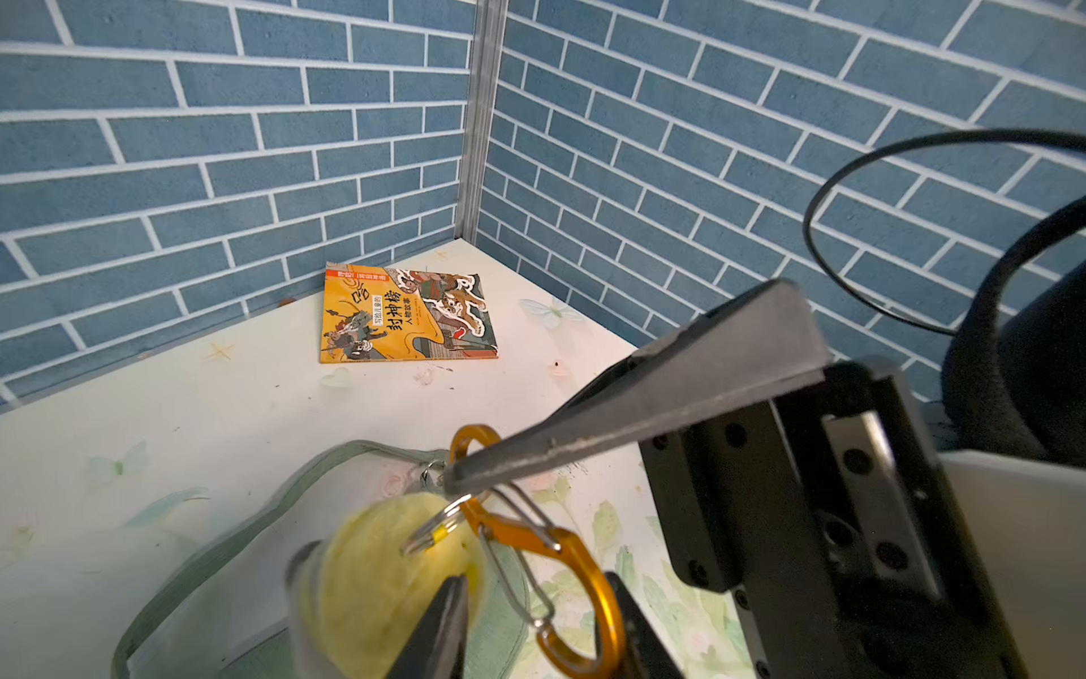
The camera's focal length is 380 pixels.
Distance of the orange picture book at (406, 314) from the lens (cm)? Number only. 53.8
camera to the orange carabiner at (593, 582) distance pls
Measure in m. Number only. 0.077
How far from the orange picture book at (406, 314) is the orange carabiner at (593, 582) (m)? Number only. 0.510
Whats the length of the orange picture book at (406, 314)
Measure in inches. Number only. 8.9
